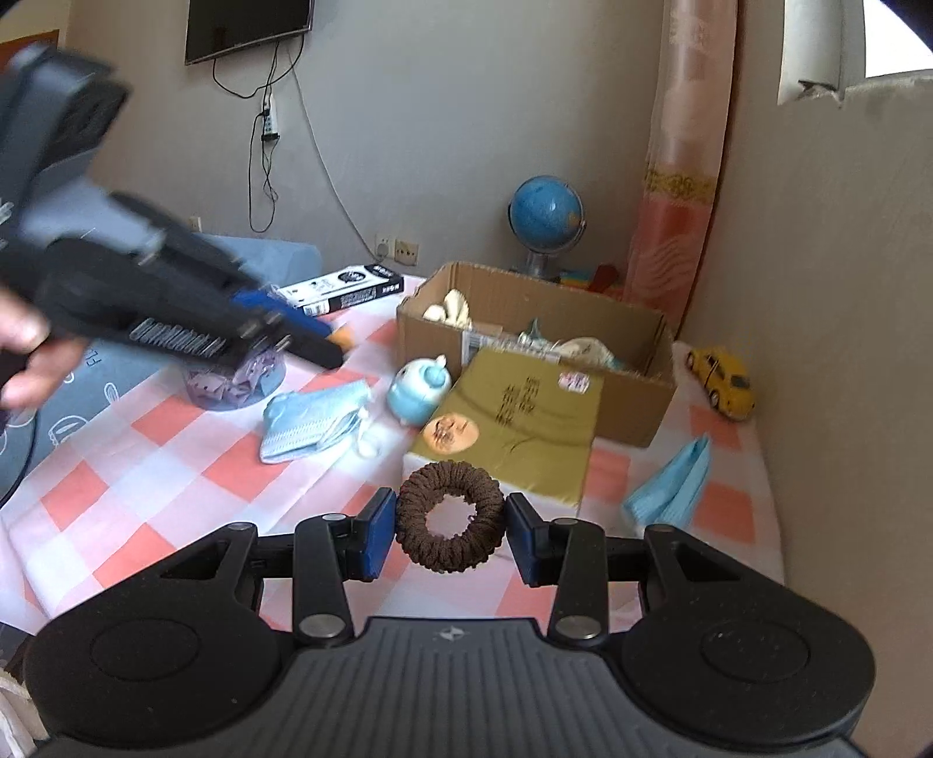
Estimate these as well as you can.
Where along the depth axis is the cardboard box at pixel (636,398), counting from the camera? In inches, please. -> approx. 12.0 in
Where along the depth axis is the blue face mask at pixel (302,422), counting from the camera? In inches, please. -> approx. 11.4 in
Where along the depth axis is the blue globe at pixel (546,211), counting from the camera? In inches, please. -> approx. 40.3 in
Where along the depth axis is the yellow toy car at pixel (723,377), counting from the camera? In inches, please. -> approx. 14.9 in
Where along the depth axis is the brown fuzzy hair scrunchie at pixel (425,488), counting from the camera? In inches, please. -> approx. 5.8 in
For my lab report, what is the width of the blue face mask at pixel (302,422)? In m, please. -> approx. 0.042 m
